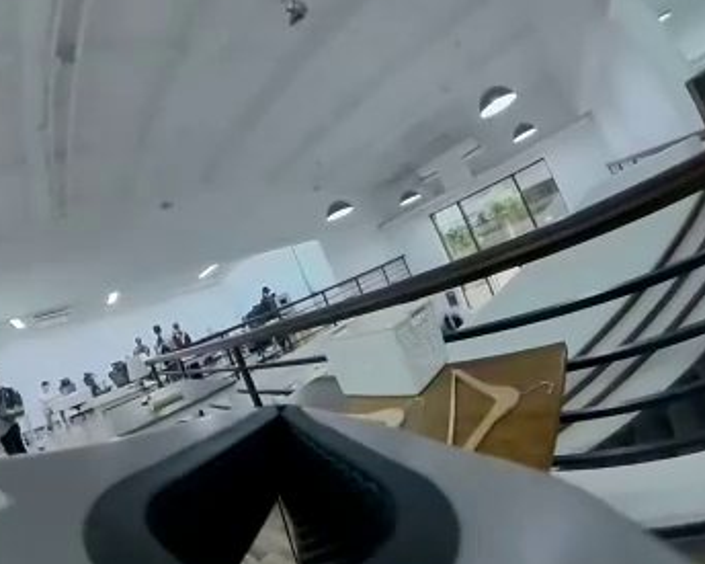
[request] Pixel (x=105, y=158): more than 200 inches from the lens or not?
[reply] no
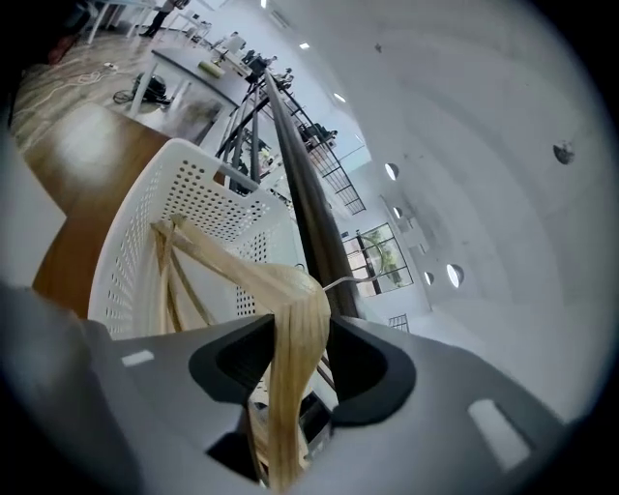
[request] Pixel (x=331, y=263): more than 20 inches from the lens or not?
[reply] no
